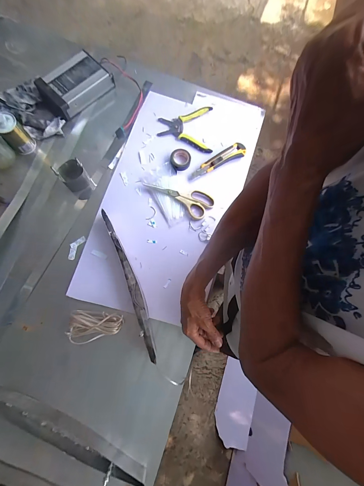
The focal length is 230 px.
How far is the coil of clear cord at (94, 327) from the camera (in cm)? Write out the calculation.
Edges: (69, 324), (121, 328)
Physical size across the line of sight ≈ 11.5 cm
Apparent size = √((121 - 69)² + (328 - 324)²) = 52 px
Depth = focal length × physical size / apparent size = 230 × 11.5 / 52 = 50.9 cm
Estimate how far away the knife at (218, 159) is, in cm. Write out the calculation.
Edges: (190, 175), (246, 150)
Physical size across the line of sight ≈ 16.7 cm
Apparent size = √((246 - 190)² + (175 - 150)²) = 61 px
Depth = focal length × physical size / apparent size = 230 × 16.7 / 61 = 63.0 cm
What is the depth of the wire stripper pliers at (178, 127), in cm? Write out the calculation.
Edges: (158, 118), (212, 152)
Physical size across the line of sight ≈ 17.9 cm
Apparent size = √((212 - 158)² + (152 - 118)²) = 64 px
Depth = focal length × physical size / apparent size = 230 × 17.9 / 64 = 64.3 cm
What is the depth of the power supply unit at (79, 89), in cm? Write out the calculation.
Edges: (45, 105), (101, 64)
Physical size across the line of sight ≈ 19.1 cm
Apparent size = √((101 - 45)² + (105 - 64)²) = 69 px
Depth = focal length × physical size / apparent size = 230 × 19.1 / 69 = 63.7 cm
